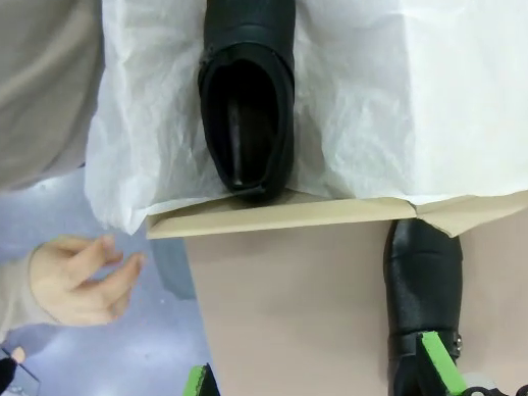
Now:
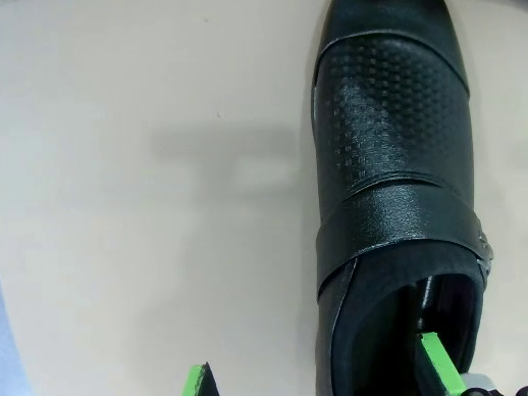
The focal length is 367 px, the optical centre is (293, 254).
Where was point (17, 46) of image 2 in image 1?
[211, 233]
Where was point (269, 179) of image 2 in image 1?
[364, 303]
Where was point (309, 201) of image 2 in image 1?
[384, 311]
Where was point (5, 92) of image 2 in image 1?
[209, 259]
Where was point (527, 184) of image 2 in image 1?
[503, 288]
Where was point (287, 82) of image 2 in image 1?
[372, 259]
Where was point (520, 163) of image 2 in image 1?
[498, 278]
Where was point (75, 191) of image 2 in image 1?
[264, 310]
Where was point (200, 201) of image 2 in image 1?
[331, 314]
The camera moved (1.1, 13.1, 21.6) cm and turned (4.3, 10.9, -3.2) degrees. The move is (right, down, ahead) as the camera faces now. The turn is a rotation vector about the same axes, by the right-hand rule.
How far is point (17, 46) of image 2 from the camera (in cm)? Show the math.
Same point in image 1: (211, 233)
Lens distortion: too large to triangulate
Depth ~ 15.8 cm
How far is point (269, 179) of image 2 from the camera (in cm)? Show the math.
Same point in image 1: (364, 303)
Lens distortion: small
Without the rotation = (364, 303) rotated by (-4.3, -10.9, 3.2) degrees = (290, 332)
Disparity in y = 332 - 179 = 153 px
Pixels from centre = 332 - 254 = 78 px
Depth = (focal length * move down - pixels from centre * move ahead) / disparity = (367 * 13.1 - 78 * 21.6) / 153 = (4807.7 - 1684.8) / 153 = 3122.9 / 153 = 20.4 cm
